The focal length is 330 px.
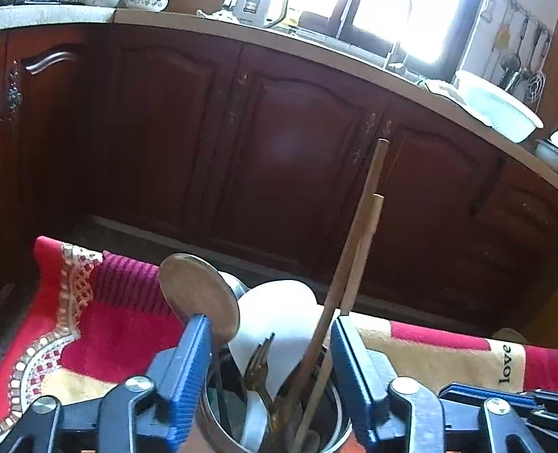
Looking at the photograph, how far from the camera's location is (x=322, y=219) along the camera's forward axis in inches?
39.01

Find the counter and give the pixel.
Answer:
[9,18]

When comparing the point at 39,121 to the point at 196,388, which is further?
the point at 39,121

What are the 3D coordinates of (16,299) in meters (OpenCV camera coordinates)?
(-0.701, 0.183, 0.643)

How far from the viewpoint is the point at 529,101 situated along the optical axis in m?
1.02

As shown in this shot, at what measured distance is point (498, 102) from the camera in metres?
0.81

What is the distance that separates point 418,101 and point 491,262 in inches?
25.21

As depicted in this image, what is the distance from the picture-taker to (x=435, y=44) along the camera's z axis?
1.19m

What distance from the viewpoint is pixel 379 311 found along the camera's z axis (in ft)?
3.77

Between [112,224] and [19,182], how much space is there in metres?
0.49

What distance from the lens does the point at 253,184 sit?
0.95 metres

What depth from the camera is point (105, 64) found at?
0.77 meters

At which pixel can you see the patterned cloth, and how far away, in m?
(104,334), 0.252 m

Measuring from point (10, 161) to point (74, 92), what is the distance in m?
0.28

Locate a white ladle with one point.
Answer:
[279,318]

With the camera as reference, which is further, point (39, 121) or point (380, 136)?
point (380, 136)

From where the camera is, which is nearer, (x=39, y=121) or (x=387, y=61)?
(x=39, y=121)

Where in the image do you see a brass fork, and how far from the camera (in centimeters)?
[260,367], 15.2 centimeters

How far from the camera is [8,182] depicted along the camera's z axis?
0.54 metres

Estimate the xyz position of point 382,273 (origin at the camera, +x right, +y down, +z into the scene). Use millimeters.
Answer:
(356, 160, 1072)

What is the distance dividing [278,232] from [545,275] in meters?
1.07
